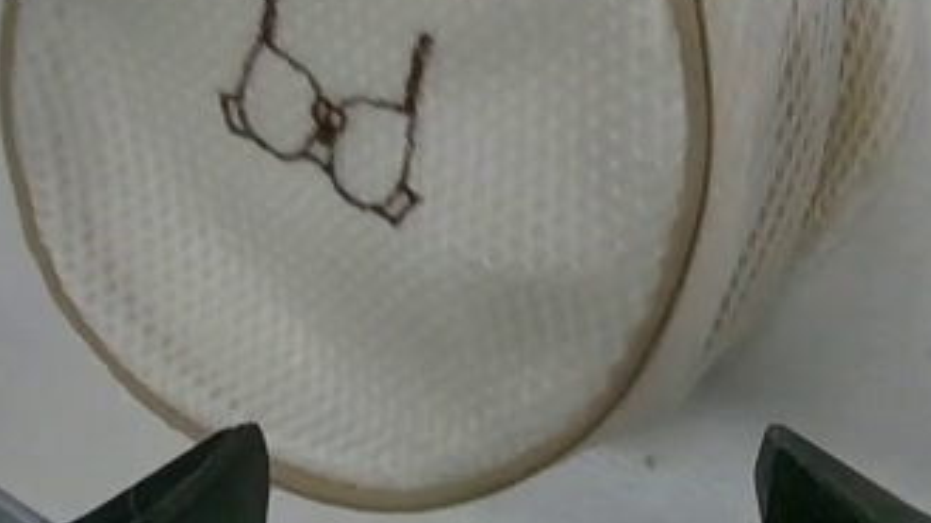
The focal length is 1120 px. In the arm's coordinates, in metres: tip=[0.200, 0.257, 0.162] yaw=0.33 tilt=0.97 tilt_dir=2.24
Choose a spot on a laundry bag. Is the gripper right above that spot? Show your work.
Laundry bag: at (465, 35)
Going straight down, the gripper lands at: (679, 389)
Offset right in the image ≈ -0.032 m
Offset up in the image ≈ 0.067 m
Image right, in the arm's axes = (cos(yaw), sin(yaw)) = (cos(0.33), sin(0.33)) = (0.946, 0.324)
Image up, in the arm's axes = (-sin(yaw), cos(yaw)) = (-0.324, 0.946)
Move = offset right * image right + offset up * image up = -0.032 * (0.946, 0.324) + 0.067 * (-0.324, 0.946) = (-0.052, 0.053) m
New position = tip + move = (0.200, 0.257) + (-0.052, 0.053) = (0.148, 0.310) m
Length of the move = sqrt((-0.052)^2 + 0.053^2) = 0.074 m
Lined up (within 0.02 m)? 0.074 >= 0.02, so no
